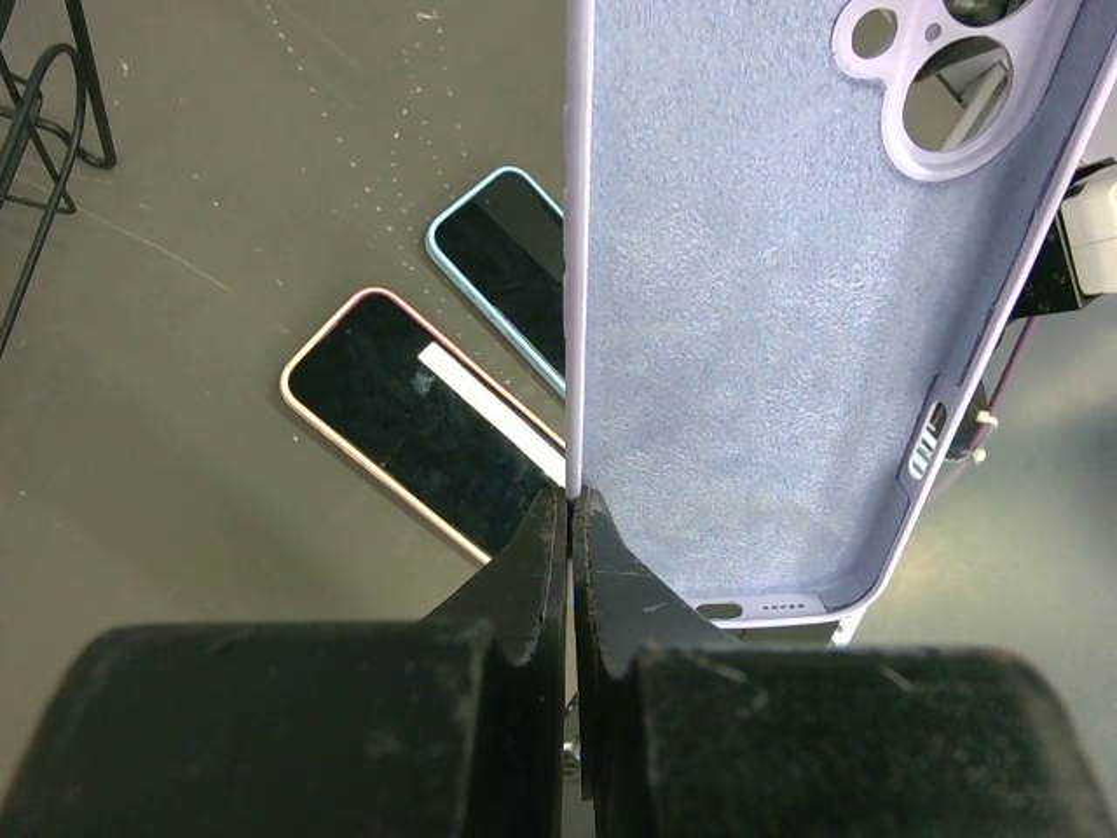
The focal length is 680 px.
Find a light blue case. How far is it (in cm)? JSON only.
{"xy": [789, 304], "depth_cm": 12.1}
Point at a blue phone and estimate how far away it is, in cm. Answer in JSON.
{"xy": [494, 243], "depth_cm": 37.3}
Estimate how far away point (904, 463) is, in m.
0.142
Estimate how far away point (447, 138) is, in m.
0.384
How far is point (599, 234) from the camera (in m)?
0.110
